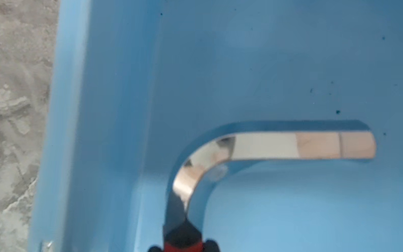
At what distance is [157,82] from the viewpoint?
0.133 m

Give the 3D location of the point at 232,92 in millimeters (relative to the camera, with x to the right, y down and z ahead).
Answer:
(11, -13, 135)

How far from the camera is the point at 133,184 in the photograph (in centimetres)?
13.7

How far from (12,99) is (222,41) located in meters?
0.092

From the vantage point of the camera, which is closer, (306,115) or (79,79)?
(79,79)

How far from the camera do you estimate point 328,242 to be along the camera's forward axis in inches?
5.80

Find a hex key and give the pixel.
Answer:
(284, 147)

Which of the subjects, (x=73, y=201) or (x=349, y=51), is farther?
(x=349, y=51)

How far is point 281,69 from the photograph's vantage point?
134 mm

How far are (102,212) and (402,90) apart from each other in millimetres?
117

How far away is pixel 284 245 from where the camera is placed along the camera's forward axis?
14.7cm

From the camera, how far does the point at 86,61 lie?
68mm

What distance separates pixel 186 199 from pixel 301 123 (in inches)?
2.43

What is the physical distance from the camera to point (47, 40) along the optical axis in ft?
0.446

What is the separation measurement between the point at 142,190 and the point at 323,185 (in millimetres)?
71

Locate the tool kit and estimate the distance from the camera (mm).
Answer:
(367, 24), 132 mm

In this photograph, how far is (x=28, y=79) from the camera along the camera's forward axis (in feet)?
0.456

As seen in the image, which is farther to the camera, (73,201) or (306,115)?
(306,115)

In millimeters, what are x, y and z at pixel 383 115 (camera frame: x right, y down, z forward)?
(69, -5, 138)
